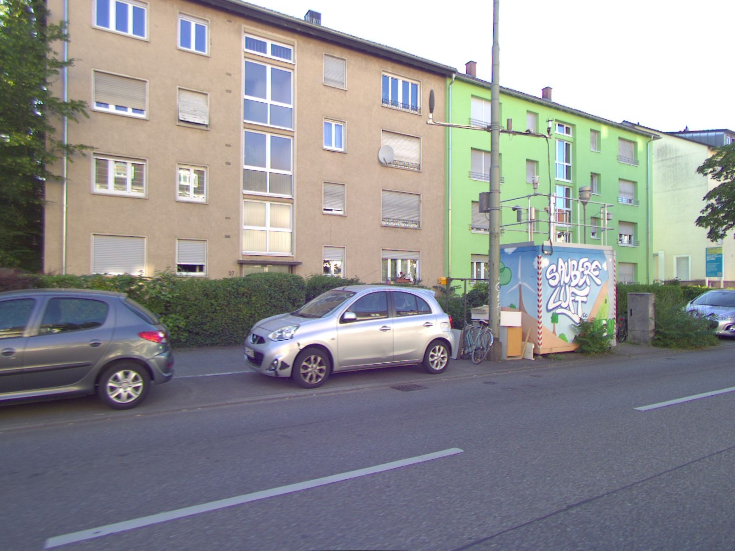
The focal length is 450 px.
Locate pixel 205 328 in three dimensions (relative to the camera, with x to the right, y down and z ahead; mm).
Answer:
(-3685, 1171, 10236)

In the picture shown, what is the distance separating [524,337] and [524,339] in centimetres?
4

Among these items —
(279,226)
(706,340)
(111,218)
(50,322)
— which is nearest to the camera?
(50,322)

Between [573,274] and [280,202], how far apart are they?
1359 centimetres

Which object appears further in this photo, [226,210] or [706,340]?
[226,210]

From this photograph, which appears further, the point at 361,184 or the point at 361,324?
the point at 361,184

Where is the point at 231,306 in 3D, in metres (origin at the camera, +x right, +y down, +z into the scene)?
(-3.14, 0.69, 10.41)

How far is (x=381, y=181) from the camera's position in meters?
21.5

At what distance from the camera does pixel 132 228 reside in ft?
52.7

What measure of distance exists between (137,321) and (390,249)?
16675 mm

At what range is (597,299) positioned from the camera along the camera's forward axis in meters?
11.0

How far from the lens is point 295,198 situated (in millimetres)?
19242

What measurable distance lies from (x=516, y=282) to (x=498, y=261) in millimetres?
711

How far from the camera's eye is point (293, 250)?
19.2 meters

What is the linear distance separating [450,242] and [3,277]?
740 inches

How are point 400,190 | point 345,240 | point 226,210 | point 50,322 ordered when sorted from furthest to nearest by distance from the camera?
point 400,190
point 345,240
point 226,210
point 50,322

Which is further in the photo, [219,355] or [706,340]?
[706,340]

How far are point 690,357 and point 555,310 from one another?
277cm

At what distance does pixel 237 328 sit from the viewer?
10.6 m

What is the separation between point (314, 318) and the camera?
6.96 metres

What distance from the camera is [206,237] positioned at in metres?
17.4

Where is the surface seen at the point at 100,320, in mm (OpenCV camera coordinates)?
(-3284, 529, 5515)

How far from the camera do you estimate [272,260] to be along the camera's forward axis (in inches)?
749
